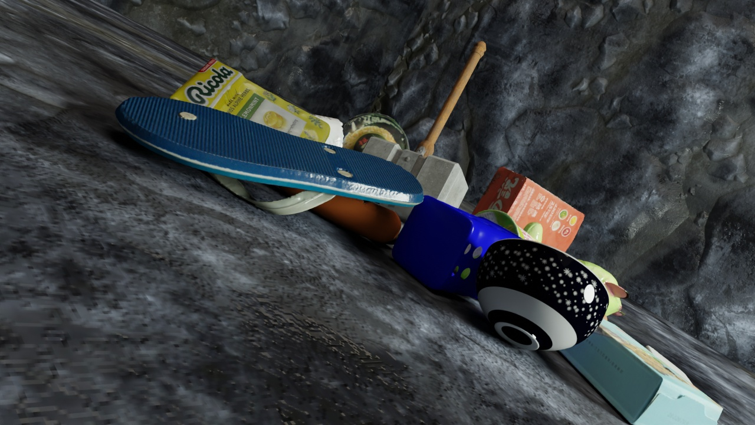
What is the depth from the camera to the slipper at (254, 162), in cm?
51.0
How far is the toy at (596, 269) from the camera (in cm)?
90.2
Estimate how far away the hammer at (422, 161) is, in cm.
86.9
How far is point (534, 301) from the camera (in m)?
0.467
